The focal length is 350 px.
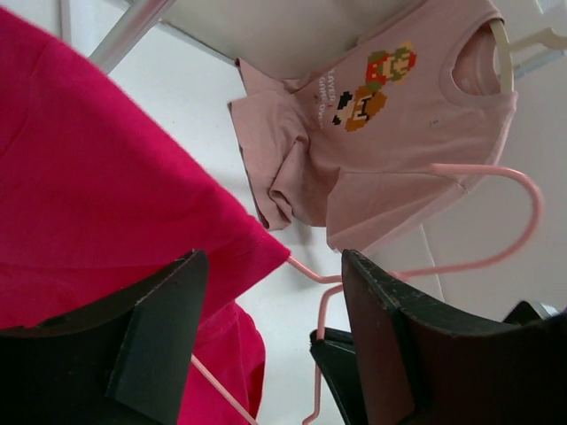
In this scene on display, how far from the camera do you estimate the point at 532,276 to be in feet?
2.079

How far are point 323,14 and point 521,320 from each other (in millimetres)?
600

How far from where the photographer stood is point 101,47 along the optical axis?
344 millimetres

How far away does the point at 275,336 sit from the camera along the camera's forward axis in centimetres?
51.8

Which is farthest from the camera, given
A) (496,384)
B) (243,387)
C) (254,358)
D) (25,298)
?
(254,358)

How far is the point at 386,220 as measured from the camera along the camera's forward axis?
1.695 feet

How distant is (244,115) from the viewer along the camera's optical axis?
0.616 meters

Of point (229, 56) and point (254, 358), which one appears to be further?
point (229, 56)

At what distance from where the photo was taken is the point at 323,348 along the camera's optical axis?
20.7 centimetres

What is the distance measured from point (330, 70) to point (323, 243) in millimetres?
363

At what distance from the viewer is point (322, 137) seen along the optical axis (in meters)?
0.723

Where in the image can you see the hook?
(495, 168)

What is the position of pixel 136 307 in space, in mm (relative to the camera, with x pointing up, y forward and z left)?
(-22, 84, 36)

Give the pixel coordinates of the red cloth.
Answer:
[97, 195]

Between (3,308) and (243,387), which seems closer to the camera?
(3,308)

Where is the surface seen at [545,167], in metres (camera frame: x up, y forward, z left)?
(0.091, 0.626, -0.473)

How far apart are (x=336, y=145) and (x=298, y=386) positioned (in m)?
0.436

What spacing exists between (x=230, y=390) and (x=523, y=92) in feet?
2.358

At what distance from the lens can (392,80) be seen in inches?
25.13
